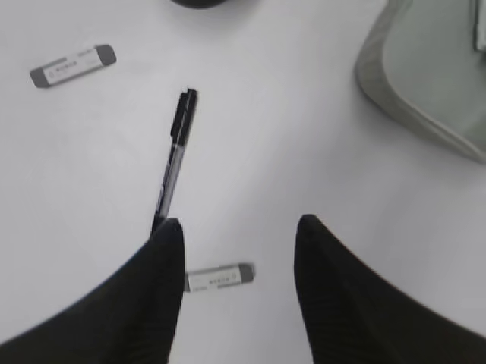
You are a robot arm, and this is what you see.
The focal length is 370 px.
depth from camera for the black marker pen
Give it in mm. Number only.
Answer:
307
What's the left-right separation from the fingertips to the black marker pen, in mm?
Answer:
left: 52
